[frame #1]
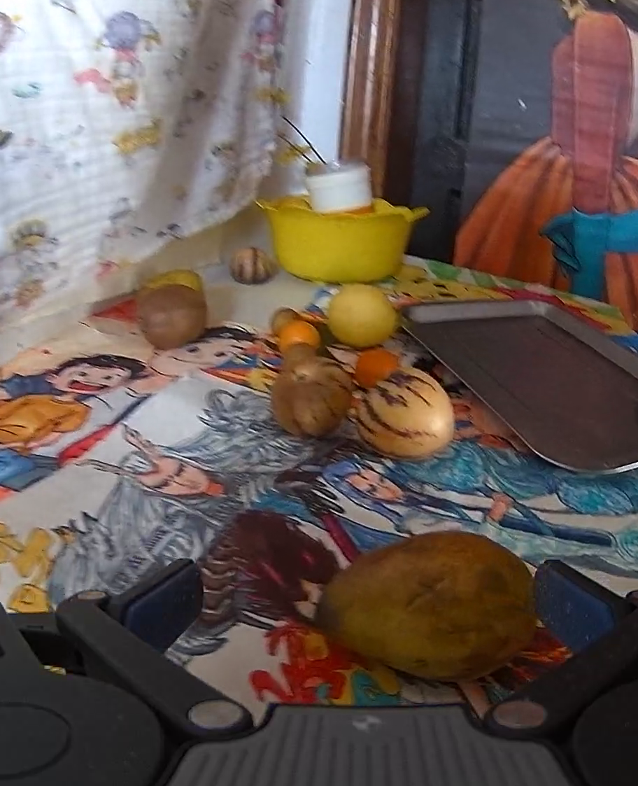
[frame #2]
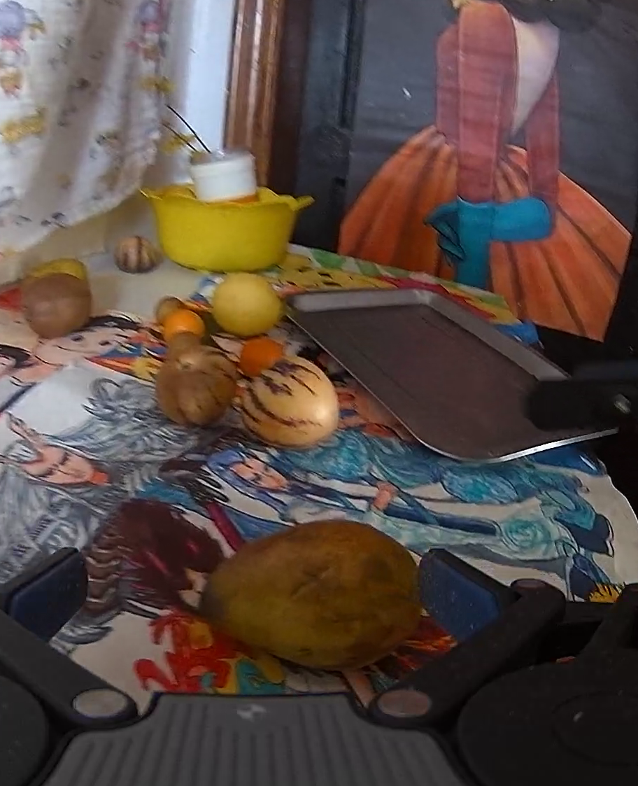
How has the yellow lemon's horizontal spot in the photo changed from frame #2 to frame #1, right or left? Right.
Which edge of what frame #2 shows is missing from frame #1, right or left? Right.
